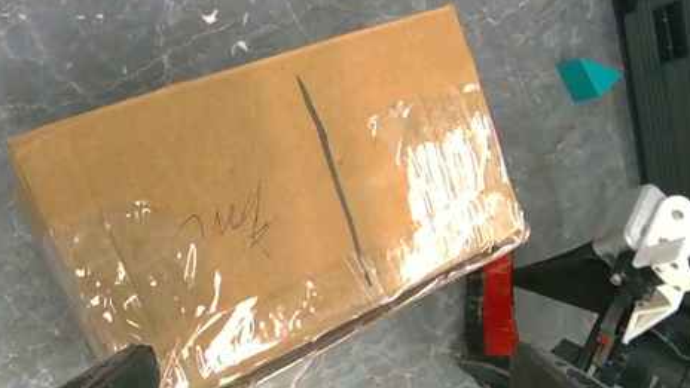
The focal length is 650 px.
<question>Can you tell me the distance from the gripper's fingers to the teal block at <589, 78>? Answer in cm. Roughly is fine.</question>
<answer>roughly 44 cm</answer>
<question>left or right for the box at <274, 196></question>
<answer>left</answer>
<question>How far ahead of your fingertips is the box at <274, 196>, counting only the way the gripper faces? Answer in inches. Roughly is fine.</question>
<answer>roughly 4 in</answer>
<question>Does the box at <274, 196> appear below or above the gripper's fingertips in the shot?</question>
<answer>above</answer>
